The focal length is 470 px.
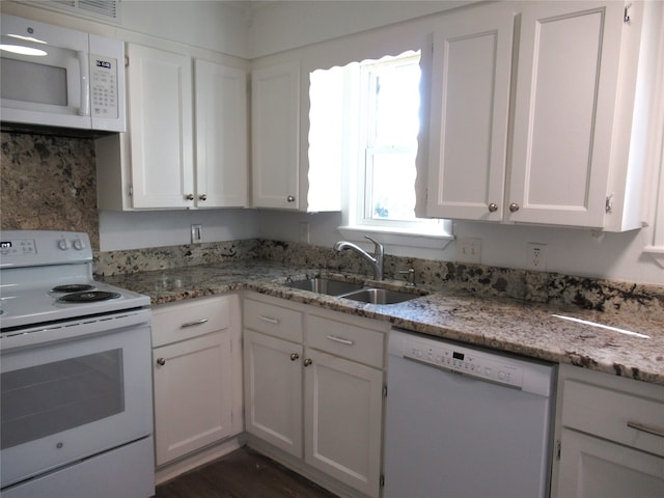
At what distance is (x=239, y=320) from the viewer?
245cm

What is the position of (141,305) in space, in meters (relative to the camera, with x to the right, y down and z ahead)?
(-0.80, 0.24, 1.98)

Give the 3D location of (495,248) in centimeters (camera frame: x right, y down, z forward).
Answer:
(76, 0, 217)

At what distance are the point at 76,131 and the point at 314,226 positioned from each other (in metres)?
1.39

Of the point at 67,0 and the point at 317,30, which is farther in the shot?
the point at 317,30

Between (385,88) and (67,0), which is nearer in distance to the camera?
(67,0)

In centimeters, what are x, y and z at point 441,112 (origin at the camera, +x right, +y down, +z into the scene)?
(46, -57, 196)

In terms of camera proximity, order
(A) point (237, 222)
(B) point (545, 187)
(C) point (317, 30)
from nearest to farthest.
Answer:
(B) point (545, 187)
(C) point (317, 30)
(A) point (237, 222)

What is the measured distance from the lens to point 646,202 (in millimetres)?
1771

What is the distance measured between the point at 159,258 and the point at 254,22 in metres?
1.54

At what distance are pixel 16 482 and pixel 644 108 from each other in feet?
8.56

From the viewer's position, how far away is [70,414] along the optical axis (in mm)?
1796

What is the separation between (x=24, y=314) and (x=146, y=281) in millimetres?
751

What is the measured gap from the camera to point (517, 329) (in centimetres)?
161

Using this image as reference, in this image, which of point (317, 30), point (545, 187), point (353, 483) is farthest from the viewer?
point (317, 30)

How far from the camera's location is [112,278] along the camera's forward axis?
2.47 metres

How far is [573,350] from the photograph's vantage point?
4.61 ft

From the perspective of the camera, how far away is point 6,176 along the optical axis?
2152 mm

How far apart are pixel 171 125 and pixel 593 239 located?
209cm

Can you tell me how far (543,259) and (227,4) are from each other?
7.39 feet

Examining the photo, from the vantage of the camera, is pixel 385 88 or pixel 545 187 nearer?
pixel 545 187

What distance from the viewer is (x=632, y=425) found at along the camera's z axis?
1.29 meters

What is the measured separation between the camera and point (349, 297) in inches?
94.6
